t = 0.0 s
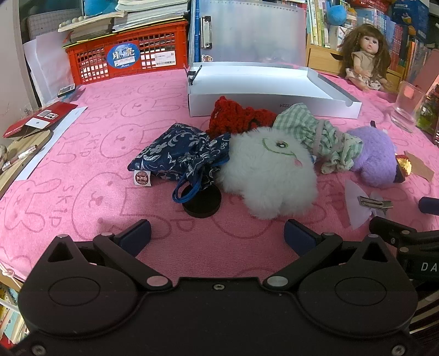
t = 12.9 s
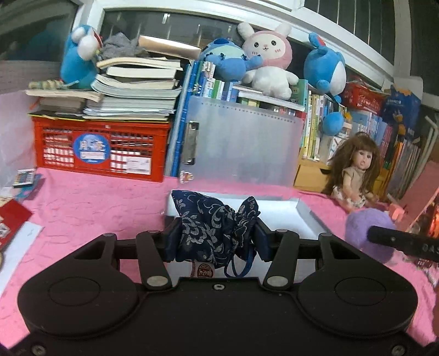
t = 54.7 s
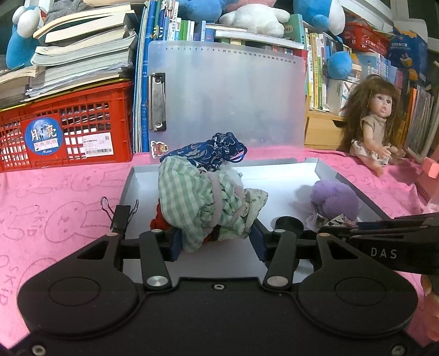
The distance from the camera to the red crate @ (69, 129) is 29.6 cm.
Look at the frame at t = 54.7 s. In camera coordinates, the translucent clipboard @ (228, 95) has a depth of 36.2 cm.
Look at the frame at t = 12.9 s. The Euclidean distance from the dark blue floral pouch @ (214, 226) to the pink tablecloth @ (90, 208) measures 30.7 cm.
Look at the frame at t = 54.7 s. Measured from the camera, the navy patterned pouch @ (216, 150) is 22.2 cm away.
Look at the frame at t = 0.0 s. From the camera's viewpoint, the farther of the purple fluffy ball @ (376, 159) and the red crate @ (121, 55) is the red crate.
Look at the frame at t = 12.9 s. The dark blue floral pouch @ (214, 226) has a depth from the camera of 13.1 cm.
